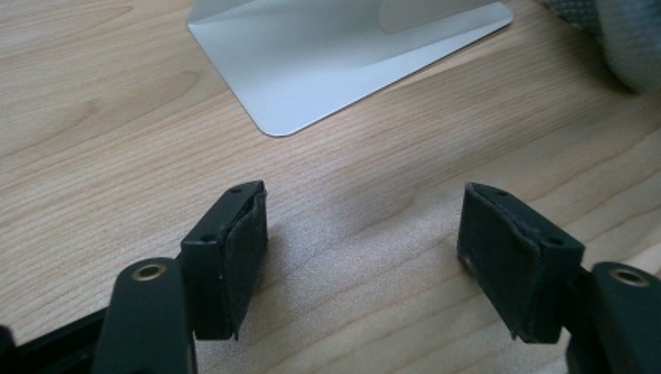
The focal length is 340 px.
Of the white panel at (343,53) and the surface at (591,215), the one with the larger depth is the white panel at (343,53).
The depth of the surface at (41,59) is 0.150 m.
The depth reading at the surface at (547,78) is 0.145 m.
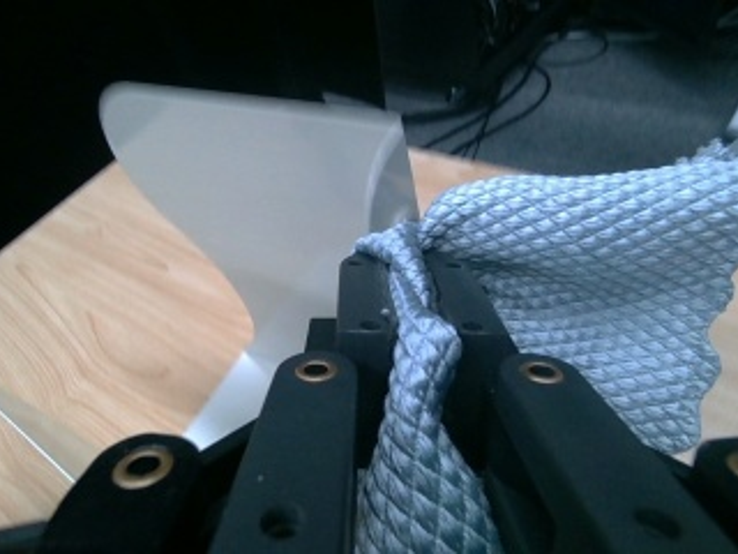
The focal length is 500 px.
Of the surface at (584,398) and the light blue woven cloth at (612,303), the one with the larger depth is the light blue woven cloth at (612,303).
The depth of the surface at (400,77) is 1.489 m.
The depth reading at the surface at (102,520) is 0.049 m.
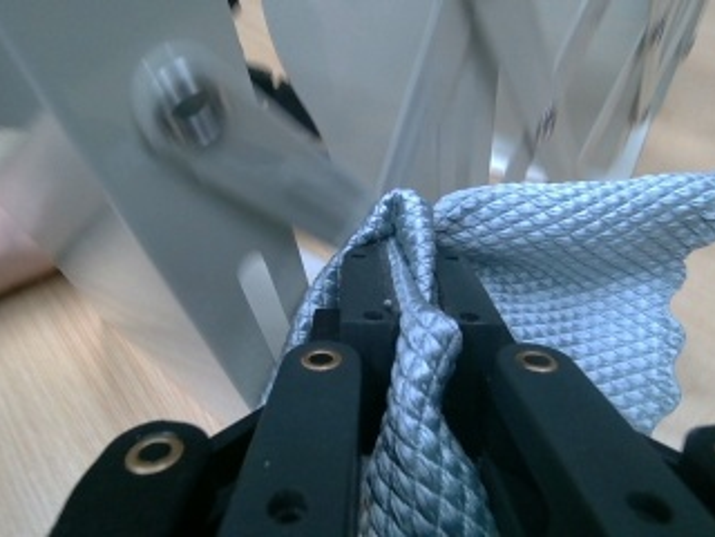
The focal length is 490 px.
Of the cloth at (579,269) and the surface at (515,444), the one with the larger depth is the cloth at (579,269).
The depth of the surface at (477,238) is 0.109 m.
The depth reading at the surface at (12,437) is 0.200 m.
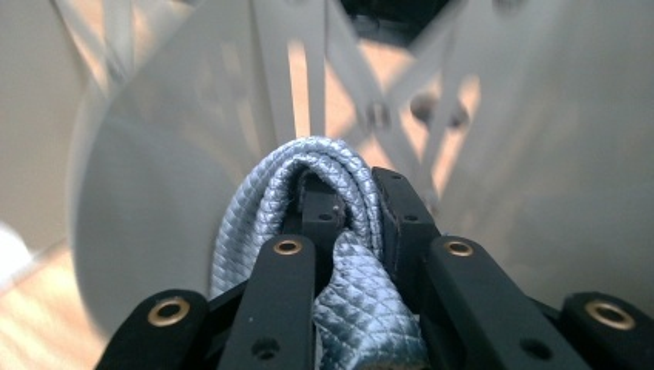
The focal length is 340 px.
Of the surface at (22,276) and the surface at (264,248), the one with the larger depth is the surface at (22,276).
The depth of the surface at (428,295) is 0.073 m.
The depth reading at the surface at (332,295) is 0.071 m.
